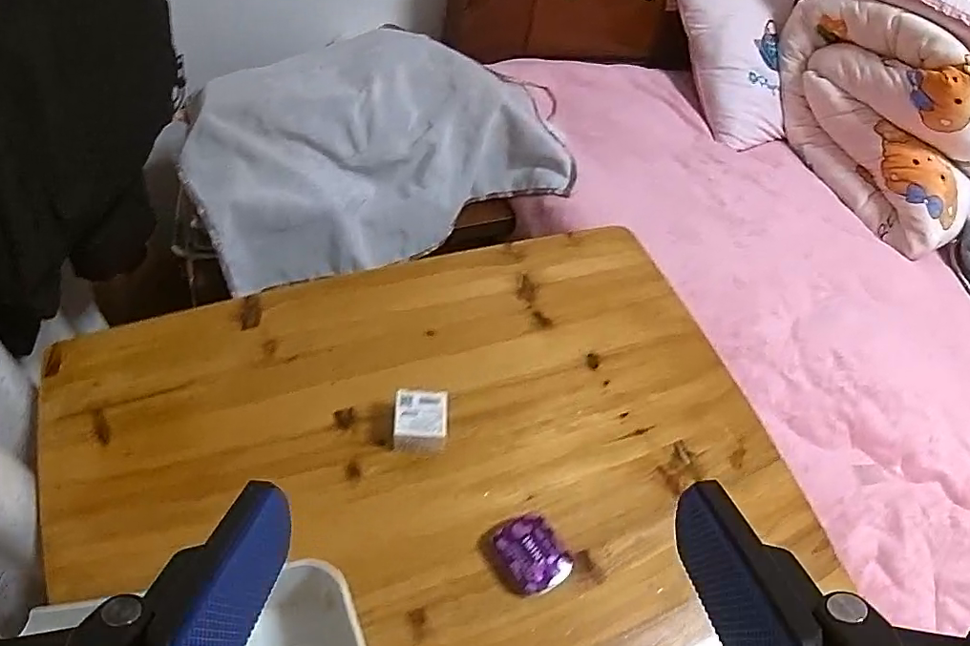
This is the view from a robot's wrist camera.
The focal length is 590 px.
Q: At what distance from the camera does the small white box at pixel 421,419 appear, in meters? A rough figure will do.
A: 0.42 m.
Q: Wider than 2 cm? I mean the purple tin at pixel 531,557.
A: Yep.
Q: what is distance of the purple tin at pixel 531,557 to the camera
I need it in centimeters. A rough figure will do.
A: 38 cm.
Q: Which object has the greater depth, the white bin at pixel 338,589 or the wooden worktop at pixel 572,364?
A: The wooden worktop.
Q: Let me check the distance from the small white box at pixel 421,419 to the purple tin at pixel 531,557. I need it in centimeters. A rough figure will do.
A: 13 cm.
